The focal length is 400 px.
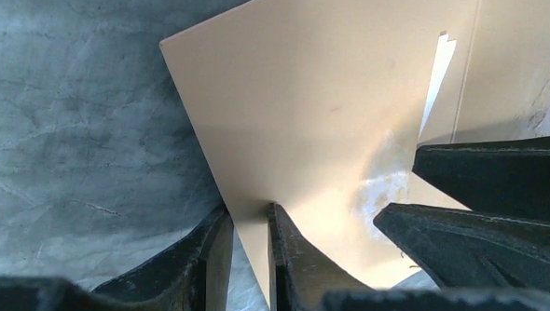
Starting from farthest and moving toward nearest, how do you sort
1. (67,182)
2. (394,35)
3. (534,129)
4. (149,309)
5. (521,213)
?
(534,129), (521,213), (394,35), (67,182), (149,309)

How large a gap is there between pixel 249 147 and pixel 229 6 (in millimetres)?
47

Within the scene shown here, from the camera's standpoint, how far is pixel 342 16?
12.2 centimetres

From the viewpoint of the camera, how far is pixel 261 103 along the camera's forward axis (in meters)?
0.127

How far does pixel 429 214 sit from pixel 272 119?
0.208ft

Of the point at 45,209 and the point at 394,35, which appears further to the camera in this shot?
the point at 394,35

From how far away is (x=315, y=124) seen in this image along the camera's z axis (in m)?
0.142

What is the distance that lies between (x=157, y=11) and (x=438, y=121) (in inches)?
4.98

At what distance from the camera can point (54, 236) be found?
12.2 centimetres

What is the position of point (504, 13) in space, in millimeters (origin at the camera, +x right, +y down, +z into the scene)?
(86, -53, 153)

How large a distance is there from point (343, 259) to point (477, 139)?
0.087 m

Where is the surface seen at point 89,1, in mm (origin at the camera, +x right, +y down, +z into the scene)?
(-41, -34, 88)

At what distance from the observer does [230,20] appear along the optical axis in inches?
4.19

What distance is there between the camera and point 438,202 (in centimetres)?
21.0

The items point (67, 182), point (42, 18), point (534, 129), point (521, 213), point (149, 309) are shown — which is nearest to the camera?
point (149, 309)

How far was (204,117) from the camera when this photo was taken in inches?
4.72

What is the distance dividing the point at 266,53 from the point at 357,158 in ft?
0.214

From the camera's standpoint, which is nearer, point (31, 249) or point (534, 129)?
point (31, 249)

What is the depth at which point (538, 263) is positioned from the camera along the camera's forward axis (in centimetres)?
11.4

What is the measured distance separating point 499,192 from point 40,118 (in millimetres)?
164

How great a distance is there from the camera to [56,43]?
0.295 ft

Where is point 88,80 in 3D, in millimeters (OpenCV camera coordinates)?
(-46, -19, 98)
